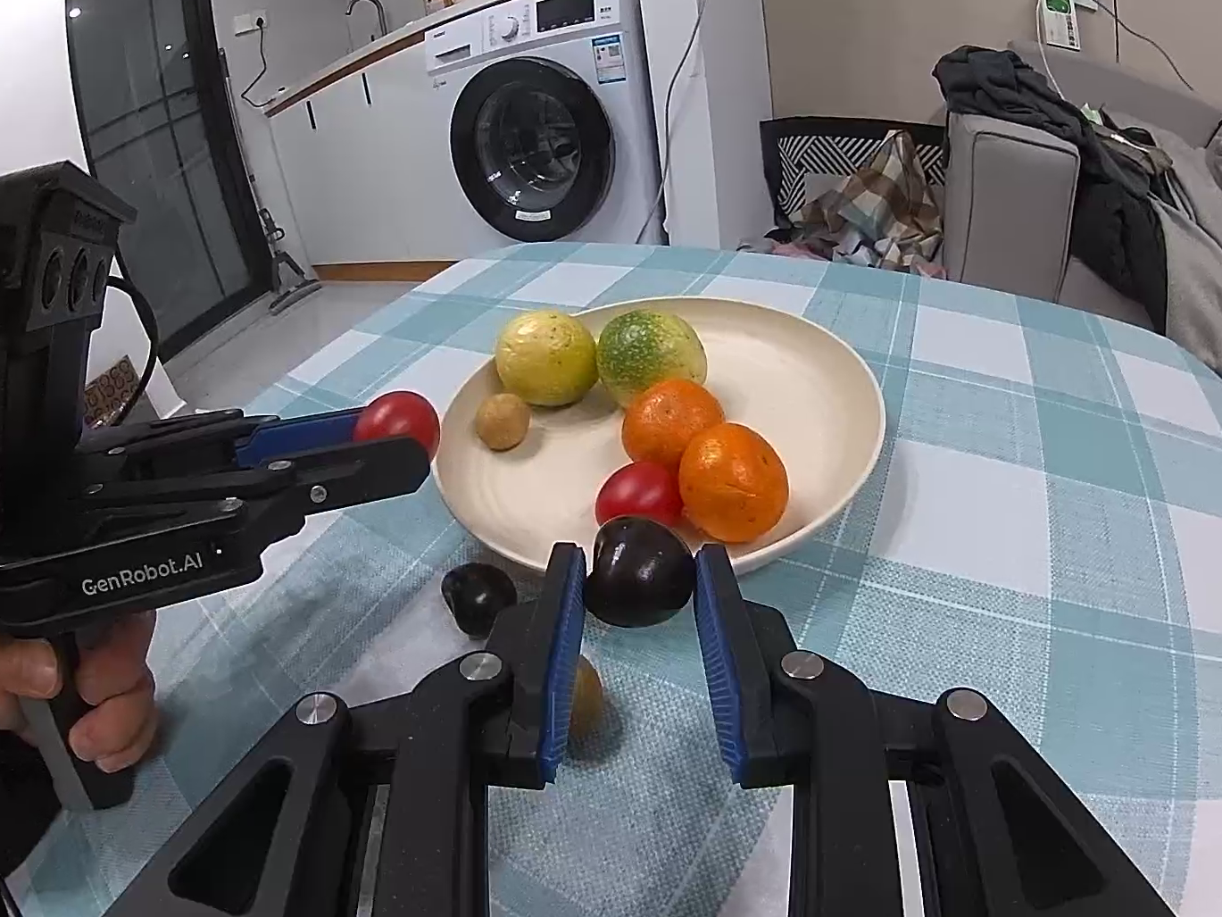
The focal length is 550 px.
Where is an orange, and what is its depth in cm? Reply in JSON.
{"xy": [733, 474], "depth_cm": 17.7}
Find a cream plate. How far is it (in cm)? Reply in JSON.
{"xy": [777, 373], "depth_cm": 27.5}
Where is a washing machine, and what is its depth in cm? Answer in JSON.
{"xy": [539, 79], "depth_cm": 107.5}
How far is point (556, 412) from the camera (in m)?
0.278
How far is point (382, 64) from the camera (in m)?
1.330
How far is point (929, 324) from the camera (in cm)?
31.5
